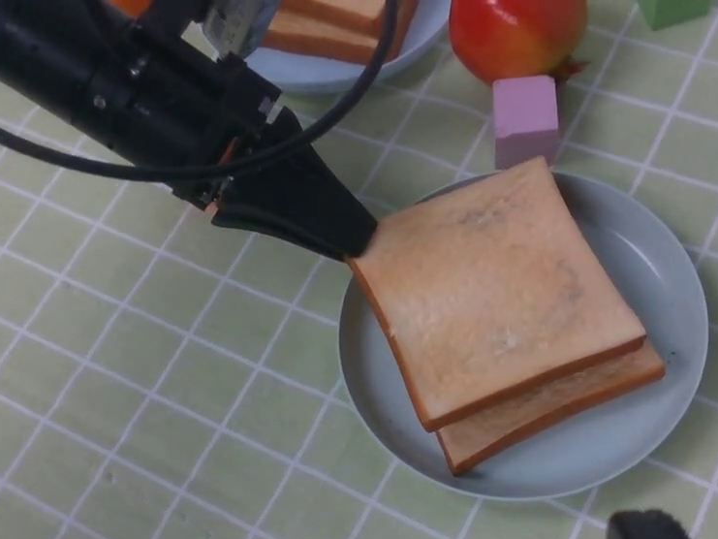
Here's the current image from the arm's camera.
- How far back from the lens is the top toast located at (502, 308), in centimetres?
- 42.7 cm
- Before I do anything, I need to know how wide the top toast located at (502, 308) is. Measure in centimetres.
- 10.8 cm
